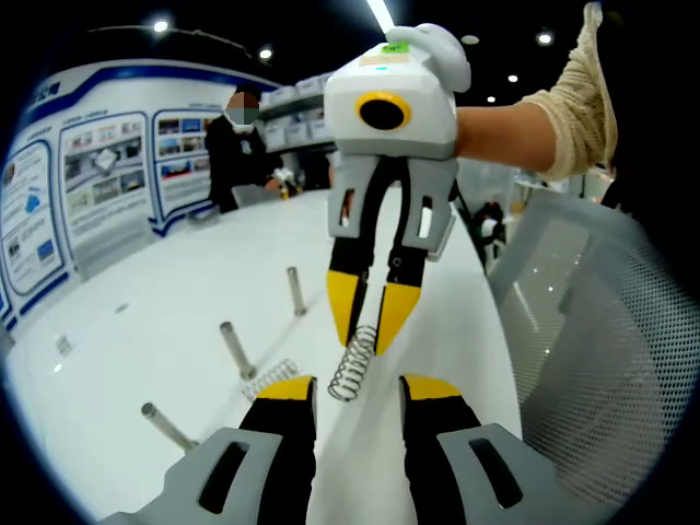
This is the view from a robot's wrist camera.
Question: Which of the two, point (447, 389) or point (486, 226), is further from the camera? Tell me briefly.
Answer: The more distant is point (486, 226).

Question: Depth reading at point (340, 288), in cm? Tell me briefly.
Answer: I'd say 13.9 centimetres.

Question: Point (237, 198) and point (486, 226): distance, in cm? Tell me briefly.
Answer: The distance is about 133.9 centimetres.

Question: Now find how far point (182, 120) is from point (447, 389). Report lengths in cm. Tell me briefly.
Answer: About 272.3 centimetres.

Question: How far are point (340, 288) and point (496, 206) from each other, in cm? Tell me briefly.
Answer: That's roughly 101.4 centimetres.

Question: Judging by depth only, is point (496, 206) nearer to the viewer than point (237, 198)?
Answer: yep

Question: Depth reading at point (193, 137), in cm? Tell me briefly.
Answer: 167.9 centimetres from the camera.

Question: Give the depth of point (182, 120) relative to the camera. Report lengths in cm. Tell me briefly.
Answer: About 148.1 centimetres.

